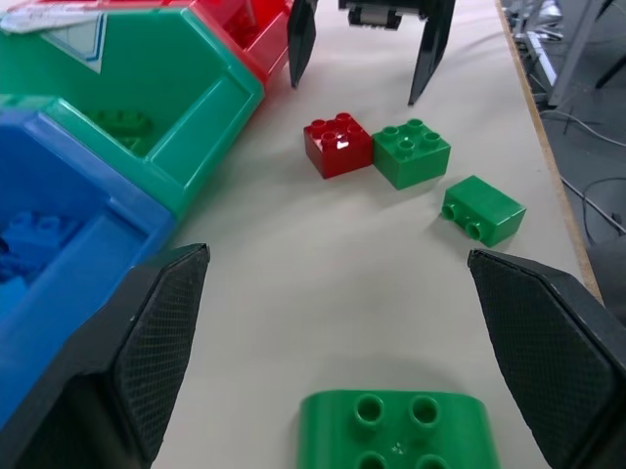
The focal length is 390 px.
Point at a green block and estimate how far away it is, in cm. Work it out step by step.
Position in the image: (487, 214)
Opposite edges: (446, 190), (514, 232)
Size in pixels = sqrt((514 - 446)^2 + (232 - 190)^2) = 80 px
True size: about 3.7 cm
Distance from the camera = focal length * true size / size in pixels = 390 * 3.7 / 80 = 18.0 cm
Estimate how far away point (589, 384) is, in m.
0.06
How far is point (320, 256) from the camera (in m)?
0.19
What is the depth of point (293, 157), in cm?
25.2
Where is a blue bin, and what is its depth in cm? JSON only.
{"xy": [111, 225], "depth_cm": 15.3}
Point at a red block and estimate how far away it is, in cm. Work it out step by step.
Position in the image: (337, 146)
Opposite edges: (307, 153), (368, 134)
Size in pixels = sqrt((368 - 307)^2 + (153 - 134)^2) = 64 px
True size: about 3.9 cm
Distance from the camera = focal length * true size / size in pixels = 390 * 3.9 / 64 = 23.8 cm
